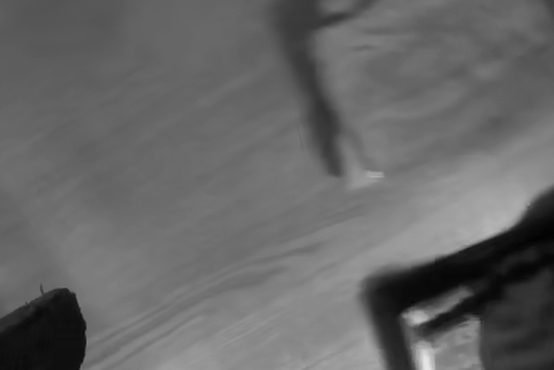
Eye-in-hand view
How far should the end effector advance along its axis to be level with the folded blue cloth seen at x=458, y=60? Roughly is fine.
9 inches
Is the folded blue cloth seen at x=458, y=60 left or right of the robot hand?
right
